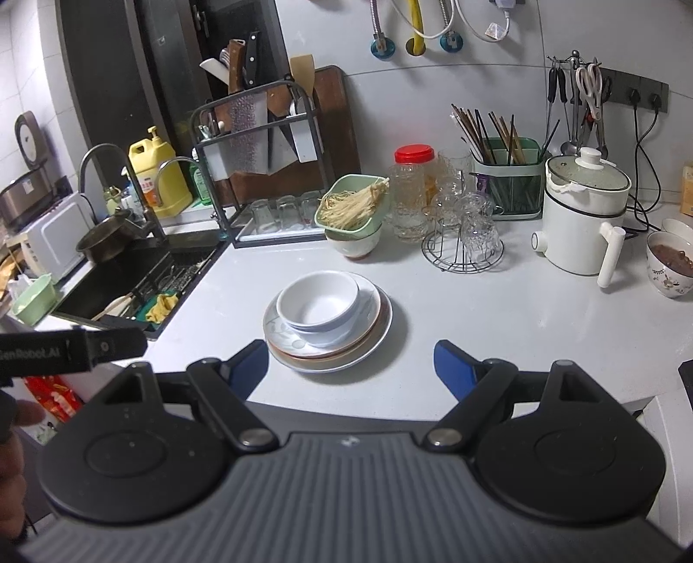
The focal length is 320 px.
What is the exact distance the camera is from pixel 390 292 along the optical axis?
573 mm

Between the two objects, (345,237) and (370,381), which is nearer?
(370,381)

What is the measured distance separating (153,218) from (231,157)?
0.471 metres

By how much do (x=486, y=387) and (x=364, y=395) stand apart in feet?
1.197

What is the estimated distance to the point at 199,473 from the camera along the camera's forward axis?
42 millimetres

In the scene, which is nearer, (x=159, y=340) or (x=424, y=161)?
(x=159, y=340)

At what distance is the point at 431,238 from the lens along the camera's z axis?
2.239 feet

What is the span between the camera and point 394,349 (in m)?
0.468

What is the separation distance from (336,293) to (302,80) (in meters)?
0.451

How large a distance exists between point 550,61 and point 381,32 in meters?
0.408

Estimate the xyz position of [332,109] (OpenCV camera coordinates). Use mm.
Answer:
(-42, -366, 689)

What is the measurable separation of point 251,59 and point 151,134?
72.4 centimetres

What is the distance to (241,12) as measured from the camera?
70.5cm

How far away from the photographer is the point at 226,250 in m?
0.829

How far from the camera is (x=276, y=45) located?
653mm

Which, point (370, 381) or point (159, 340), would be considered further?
point (159, 340)

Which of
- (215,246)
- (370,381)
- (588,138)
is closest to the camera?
(370,381)

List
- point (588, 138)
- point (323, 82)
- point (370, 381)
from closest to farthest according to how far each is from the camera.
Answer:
1. point (370, 381)
2. point (588, 138)
3. point (323, 82)

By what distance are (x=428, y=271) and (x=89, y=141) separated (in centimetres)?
154.2

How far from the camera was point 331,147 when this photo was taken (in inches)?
28.34

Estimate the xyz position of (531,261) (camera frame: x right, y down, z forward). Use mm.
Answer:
(356, -9, 563)

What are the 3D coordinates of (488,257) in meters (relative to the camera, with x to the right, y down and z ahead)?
(0.270, -0.016, 0.590)

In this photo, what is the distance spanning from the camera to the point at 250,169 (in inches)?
27.31
